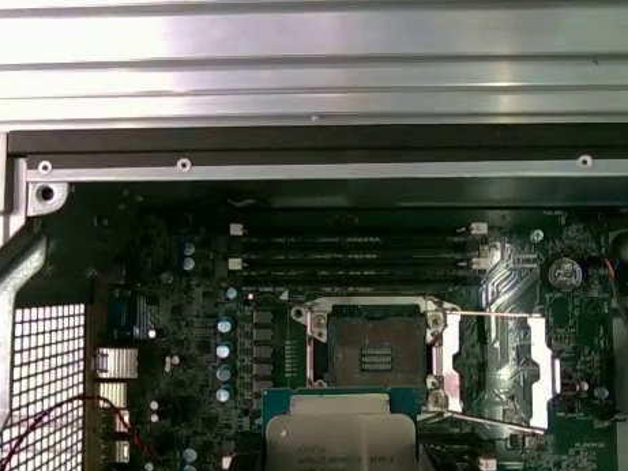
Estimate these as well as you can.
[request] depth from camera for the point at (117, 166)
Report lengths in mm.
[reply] 188 mm
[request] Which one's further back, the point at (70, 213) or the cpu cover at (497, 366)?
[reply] the cpu cover at (497, 366)
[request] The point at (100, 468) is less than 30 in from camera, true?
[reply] yes
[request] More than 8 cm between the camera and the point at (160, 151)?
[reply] yes
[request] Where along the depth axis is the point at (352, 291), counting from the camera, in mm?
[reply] 331 mm
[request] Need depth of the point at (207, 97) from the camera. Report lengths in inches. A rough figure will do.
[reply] 14 in
